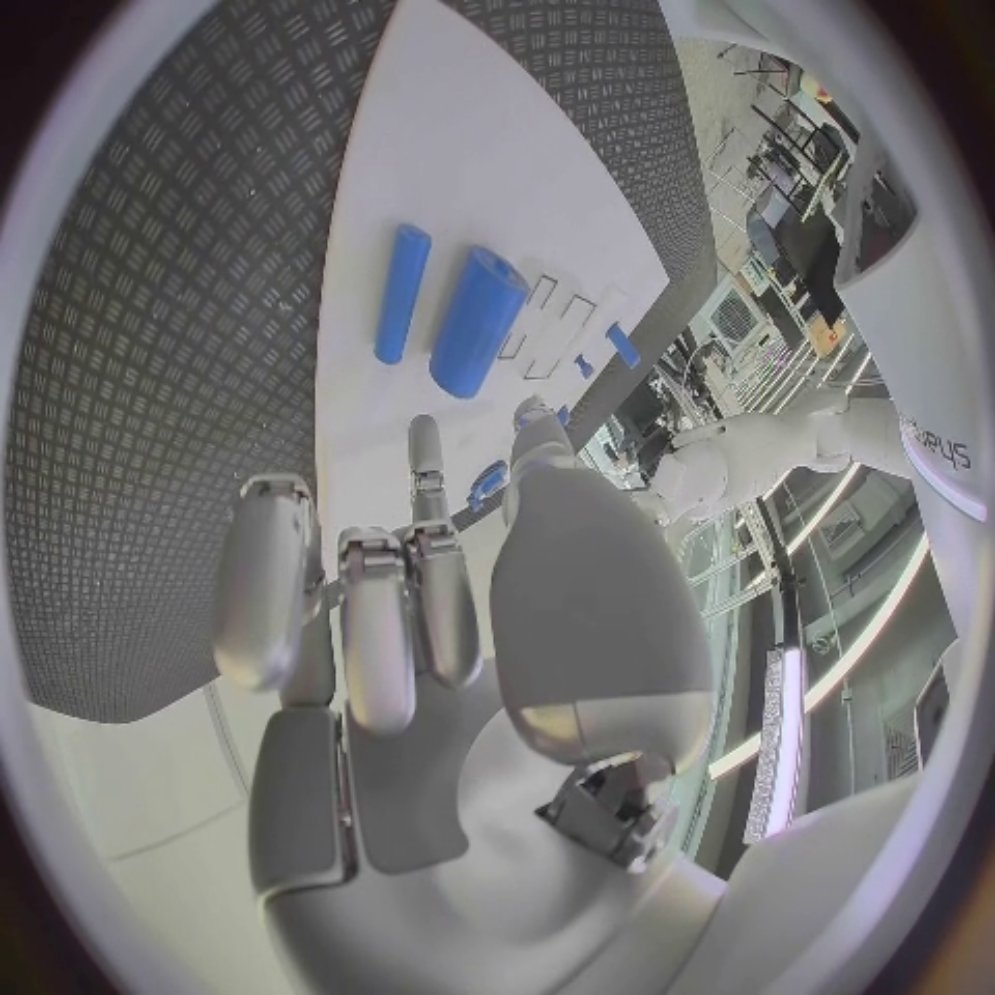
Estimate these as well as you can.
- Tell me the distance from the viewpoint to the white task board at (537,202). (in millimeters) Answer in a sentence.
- In this image, the depth of the white task board at (537,202) is roughly 115 millimeters.
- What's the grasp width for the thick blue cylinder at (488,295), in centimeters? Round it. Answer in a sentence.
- To grasp the thick blue cylinder at (488,295), the gripper must open about 3 centimeters.
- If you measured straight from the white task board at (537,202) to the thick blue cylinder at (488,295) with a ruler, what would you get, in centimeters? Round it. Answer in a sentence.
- The Euclidean distance from the white task board at (537,202) to the thick blue cylinder at (488,295) measures 6 centimeters.
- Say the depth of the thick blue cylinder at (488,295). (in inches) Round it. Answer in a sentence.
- From where the picture was taken, the thick blue cylinder at (488,295) is about 5 inches away.
